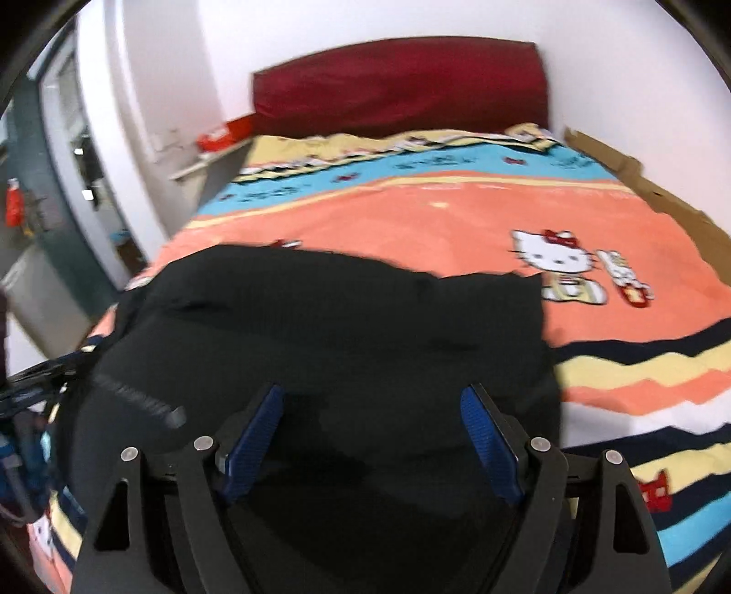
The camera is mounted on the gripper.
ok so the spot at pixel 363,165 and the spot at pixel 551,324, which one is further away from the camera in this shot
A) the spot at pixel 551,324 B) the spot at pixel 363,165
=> B
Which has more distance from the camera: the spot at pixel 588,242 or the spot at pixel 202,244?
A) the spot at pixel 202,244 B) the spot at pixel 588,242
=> A
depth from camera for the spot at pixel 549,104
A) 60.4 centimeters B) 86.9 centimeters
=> B
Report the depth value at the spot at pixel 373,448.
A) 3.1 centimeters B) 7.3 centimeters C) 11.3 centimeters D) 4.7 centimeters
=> C
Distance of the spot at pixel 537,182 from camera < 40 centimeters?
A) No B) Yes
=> A
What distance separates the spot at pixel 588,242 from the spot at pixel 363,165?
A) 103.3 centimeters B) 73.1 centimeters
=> B
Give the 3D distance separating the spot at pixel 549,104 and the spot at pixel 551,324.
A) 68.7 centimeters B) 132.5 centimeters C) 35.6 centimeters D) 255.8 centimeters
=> B
